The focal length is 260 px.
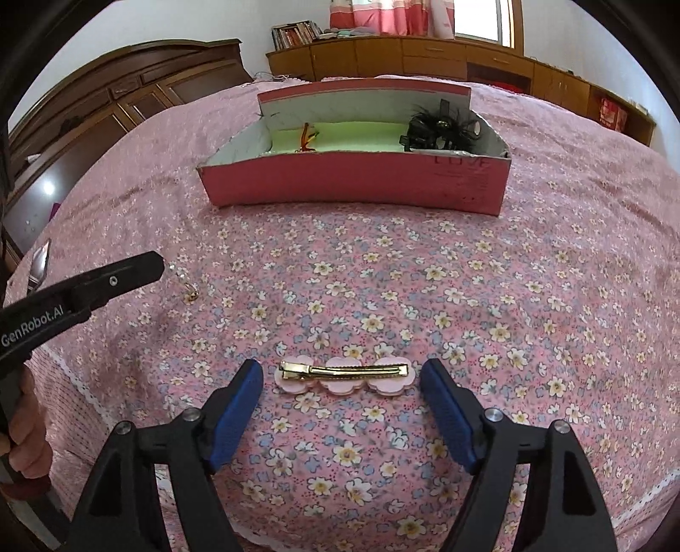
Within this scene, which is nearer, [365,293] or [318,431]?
[318,431]

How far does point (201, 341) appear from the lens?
0.149m

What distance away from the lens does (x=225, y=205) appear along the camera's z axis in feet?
0.755

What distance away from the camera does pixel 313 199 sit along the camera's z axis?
0.208 m

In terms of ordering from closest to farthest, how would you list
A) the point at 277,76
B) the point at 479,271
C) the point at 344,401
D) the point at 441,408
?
the point at 441,408 < the point at 344,401 < the point at 479,271 < the point at 277,76

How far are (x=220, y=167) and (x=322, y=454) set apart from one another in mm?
223

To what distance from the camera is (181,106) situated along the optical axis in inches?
23.78

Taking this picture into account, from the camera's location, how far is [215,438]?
2.52 inches

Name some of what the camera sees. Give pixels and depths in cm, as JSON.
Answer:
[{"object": "pink flower-shaped hair clip", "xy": [344, 375], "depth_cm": 11.4}]

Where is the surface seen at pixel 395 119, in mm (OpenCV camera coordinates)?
(67, -217, 264)

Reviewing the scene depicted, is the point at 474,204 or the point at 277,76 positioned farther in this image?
the point at 277,76

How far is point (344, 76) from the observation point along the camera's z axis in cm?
158.4

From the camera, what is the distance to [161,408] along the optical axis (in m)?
0.114

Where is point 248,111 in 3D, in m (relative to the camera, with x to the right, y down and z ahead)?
(-0.219, -0.439, 0.478)

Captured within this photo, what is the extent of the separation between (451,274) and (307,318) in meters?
0.088

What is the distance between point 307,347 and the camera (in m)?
0.132

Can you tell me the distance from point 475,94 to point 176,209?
1.899 ft

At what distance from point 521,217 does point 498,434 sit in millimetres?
182
